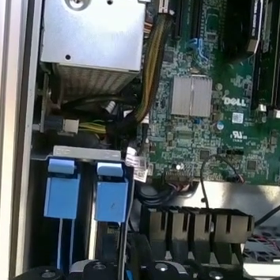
How much is the distance from the motherboard at <220, 121> to pixel <176, 77>, in cm?
7.2 cm.
Please report the distance between the lens and the motherboard at <220, 121>. Use cm.
37.1 cm.
Is pixel <176, 77> nearer to the camera than pixel <86, 57>, or the other way round?
Pixel <86, 57>.
From the camera, how far is pixel <104, 134>, in cm?
27.7 cm.
From where the camera stands, is pixel <118, 132> or pixel <248, 78> closer?
Pixel <118, 132>.
Give the depth of pixel <146, 102> relative to the camera. Use cm.
27.5 cm.
